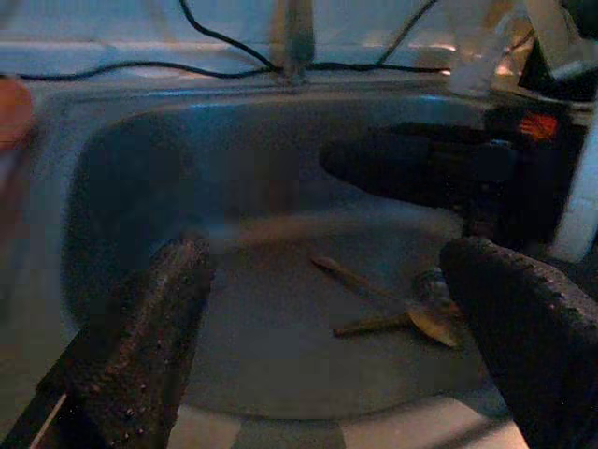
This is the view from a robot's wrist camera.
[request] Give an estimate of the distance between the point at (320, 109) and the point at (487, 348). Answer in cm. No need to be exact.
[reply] 38 cm.
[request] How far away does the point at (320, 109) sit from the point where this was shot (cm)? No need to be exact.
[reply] 43 cm.
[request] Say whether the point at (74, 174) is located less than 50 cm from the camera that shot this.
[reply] Yes.
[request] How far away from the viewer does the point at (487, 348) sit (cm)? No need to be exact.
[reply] 8 cm.
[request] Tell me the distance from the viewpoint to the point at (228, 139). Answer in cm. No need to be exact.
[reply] 40 cm.
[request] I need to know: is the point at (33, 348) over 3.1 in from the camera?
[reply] Yes.
